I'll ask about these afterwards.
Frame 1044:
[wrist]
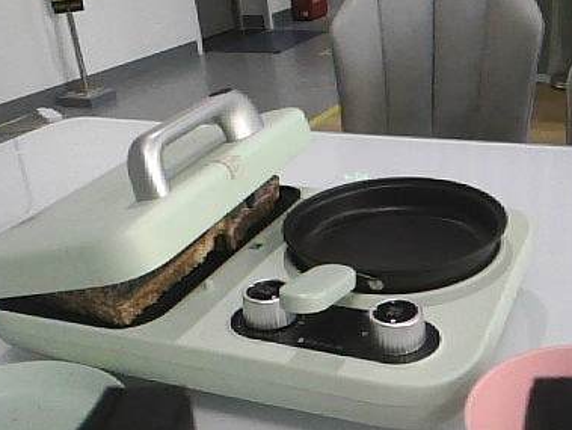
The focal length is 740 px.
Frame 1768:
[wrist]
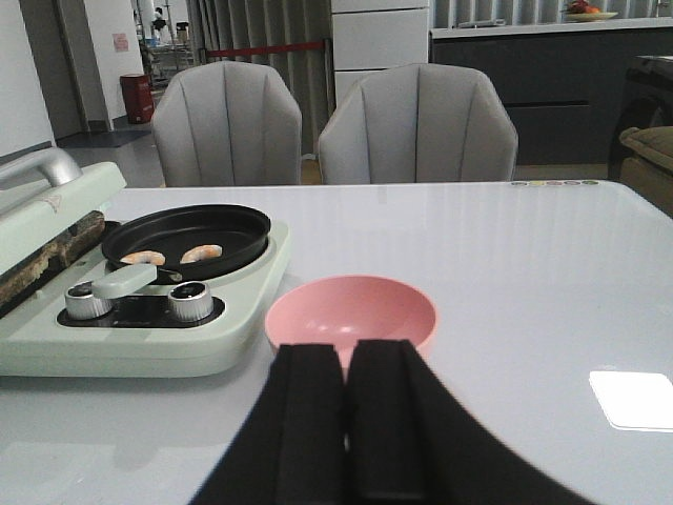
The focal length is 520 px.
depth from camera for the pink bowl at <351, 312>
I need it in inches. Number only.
17.0
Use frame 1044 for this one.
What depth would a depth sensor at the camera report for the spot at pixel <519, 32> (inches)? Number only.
64.4
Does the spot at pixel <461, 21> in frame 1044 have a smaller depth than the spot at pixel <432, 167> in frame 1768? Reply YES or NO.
NO
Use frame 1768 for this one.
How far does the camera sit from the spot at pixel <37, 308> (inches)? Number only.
17.0
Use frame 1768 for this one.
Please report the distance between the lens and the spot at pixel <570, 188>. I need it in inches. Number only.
32.7
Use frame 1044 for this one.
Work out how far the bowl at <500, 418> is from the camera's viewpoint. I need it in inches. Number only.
15.0
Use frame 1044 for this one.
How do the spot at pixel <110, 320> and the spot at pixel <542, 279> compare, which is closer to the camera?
spot at pixel <110, 320>
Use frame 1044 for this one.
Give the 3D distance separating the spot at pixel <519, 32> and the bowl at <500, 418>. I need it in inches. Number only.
55.7
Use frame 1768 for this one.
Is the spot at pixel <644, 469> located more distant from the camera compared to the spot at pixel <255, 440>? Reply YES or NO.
YES
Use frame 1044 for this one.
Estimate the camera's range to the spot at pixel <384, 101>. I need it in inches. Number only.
72.2
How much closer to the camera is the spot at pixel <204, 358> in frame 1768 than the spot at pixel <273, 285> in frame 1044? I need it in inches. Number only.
3.2
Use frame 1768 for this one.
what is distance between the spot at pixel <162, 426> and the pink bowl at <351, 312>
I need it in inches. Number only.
6.6
